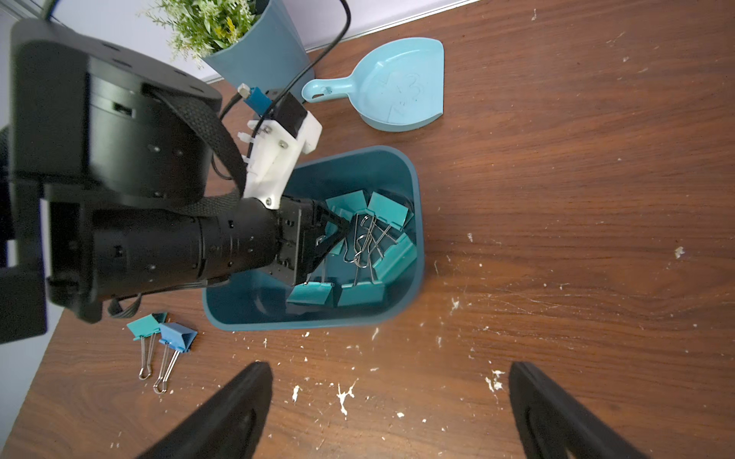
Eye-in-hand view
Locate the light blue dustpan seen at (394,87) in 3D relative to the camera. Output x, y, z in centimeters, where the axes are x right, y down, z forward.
(2.9, -19.6, 37.8)

